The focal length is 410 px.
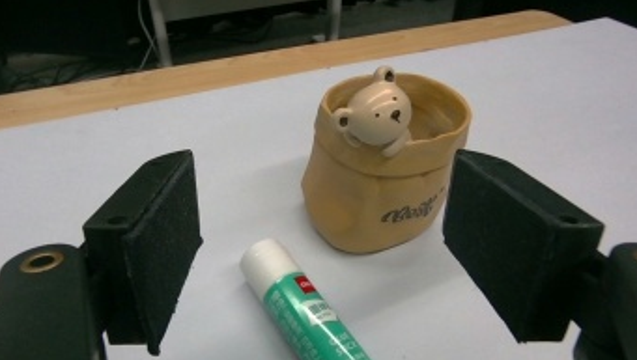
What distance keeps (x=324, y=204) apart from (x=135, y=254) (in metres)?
0.158

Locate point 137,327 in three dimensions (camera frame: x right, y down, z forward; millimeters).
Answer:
(-35, 29, 75)

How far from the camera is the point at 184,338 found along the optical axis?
0.191 metres

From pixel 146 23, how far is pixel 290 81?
4.877 feet

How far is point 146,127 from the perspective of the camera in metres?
0.319

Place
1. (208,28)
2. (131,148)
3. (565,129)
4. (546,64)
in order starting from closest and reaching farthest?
(131,148), (565,129), (546,64), (208,28)

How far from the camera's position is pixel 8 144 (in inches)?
11.59

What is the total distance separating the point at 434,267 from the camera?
0.234 metres

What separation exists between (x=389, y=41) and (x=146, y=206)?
48.3cm

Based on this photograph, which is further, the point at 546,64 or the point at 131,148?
the point at 546,64

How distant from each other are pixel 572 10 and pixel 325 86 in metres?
1.009

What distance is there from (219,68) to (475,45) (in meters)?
0.287

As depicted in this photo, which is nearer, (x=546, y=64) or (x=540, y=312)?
(x=540, y=312)

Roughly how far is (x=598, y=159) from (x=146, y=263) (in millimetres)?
348

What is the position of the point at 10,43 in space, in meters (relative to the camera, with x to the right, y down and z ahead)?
(-1.260, -0.558, 1.601)

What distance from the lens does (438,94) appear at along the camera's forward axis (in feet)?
0.764

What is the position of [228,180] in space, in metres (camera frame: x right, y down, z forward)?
(-0.062, 0.000, 0.279)

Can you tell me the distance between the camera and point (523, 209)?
83 millimetres

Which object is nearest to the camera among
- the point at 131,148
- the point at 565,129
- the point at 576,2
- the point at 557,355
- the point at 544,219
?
the point at 544,219

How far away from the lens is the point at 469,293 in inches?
8.72

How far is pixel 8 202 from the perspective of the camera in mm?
251

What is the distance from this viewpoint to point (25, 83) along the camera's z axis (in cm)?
159.5

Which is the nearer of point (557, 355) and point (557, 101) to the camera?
point (557, 355)
